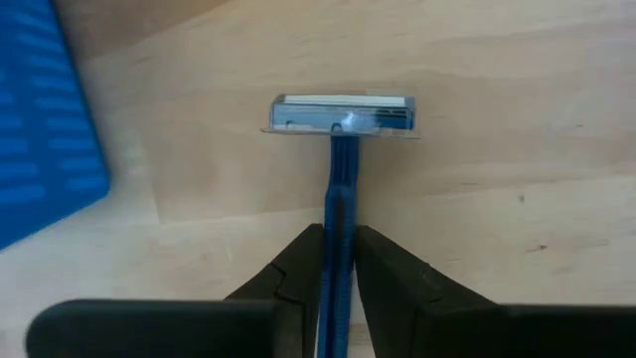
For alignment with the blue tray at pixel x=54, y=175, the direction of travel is left.
